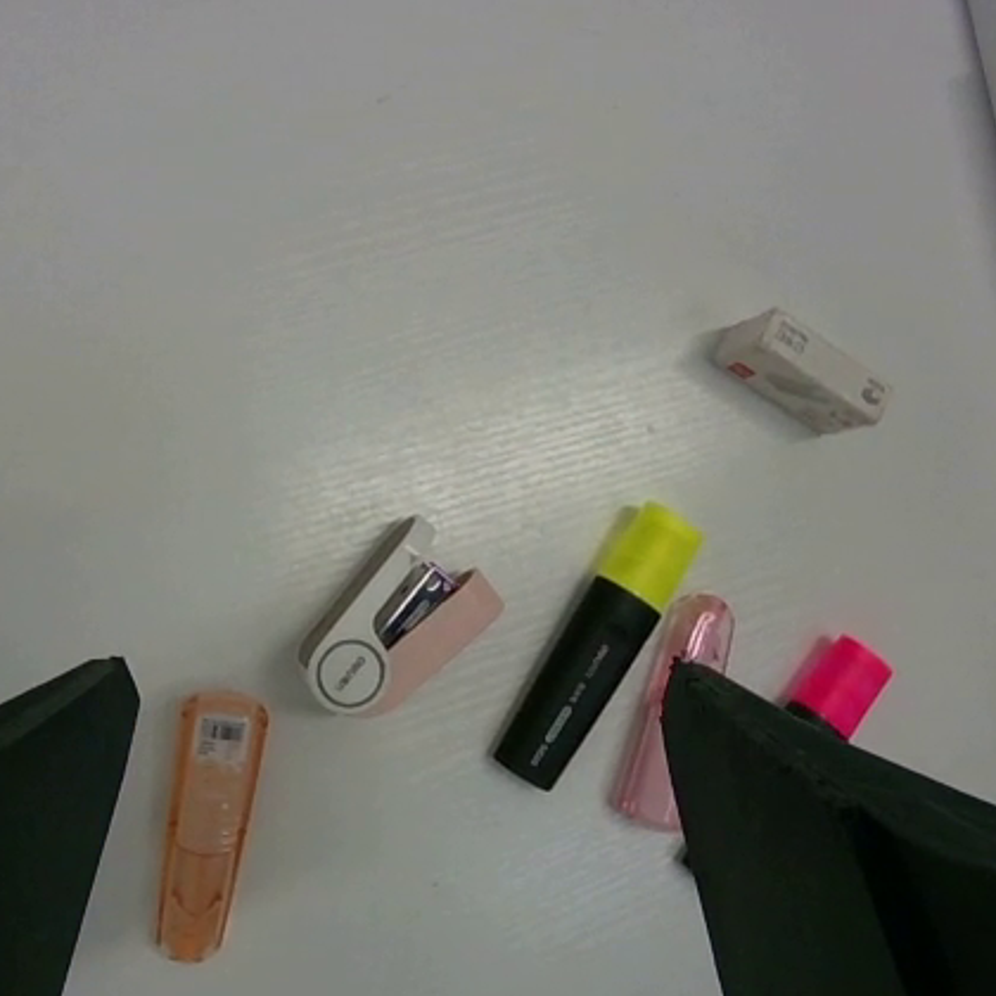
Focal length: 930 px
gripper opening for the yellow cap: 2.5 cm
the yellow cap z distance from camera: 31.8 cm
